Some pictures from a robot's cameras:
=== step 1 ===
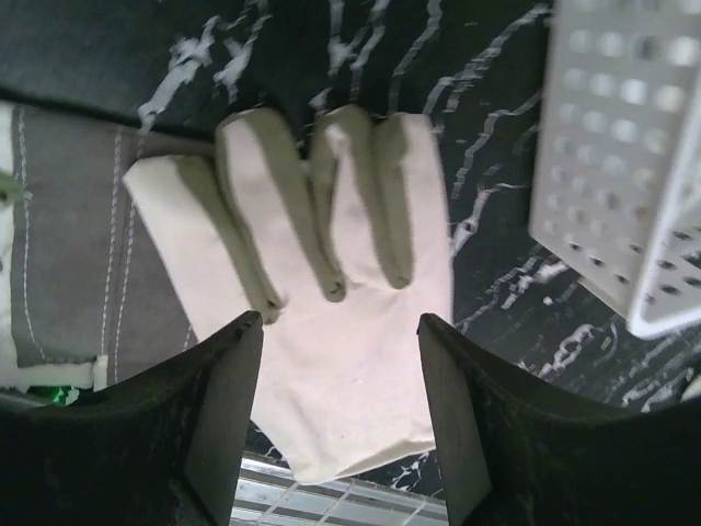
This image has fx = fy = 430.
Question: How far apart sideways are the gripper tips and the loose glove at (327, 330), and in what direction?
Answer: 0.7 cm left

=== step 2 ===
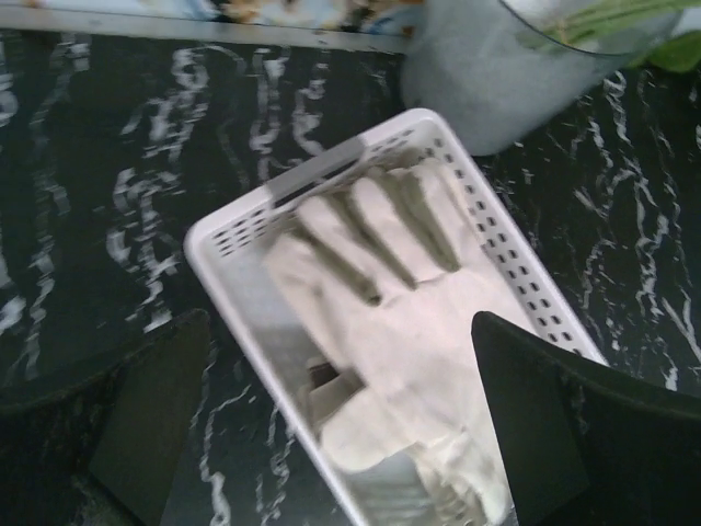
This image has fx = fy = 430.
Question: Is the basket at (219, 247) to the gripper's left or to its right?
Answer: Left

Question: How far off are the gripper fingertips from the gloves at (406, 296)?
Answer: 16.1 cm

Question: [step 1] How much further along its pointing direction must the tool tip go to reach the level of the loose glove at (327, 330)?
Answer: 3.2 cm

